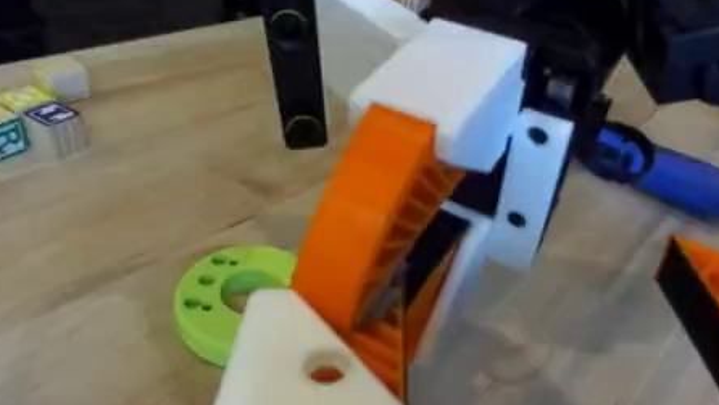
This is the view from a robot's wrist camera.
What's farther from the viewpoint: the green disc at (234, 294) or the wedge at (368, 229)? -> My answer is the green disc.
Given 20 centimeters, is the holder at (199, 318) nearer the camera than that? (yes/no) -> No
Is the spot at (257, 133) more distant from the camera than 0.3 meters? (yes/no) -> Yes
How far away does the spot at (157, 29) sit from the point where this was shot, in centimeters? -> About 262 centimeters from the camera.
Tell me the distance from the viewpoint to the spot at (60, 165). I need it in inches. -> That's 18 inches.
